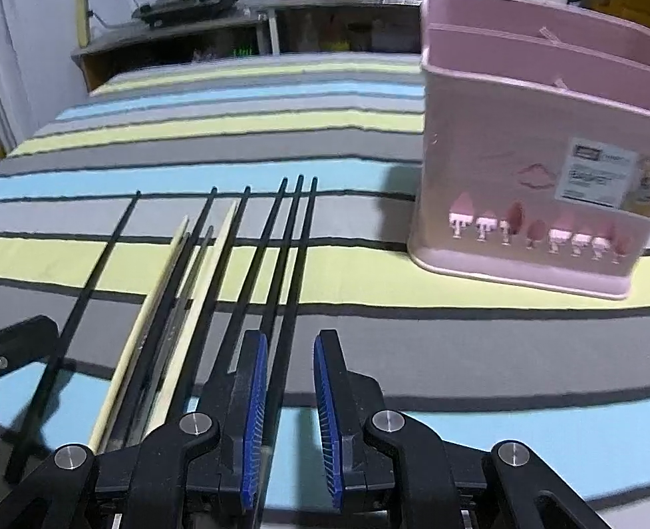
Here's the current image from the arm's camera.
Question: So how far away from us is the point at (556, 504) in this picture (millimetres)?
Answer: 55 millimeters.

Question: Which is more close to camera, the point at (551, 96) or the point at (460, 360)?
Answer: The point at (551, 96).

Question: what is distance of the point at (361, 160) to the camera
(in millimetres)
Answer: 313 millimeters.

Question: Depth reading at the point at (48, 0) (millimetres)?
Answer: 930 millimeters.

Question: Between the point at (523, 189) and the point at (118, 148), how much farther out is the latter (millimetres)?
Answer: 193 millimeters.

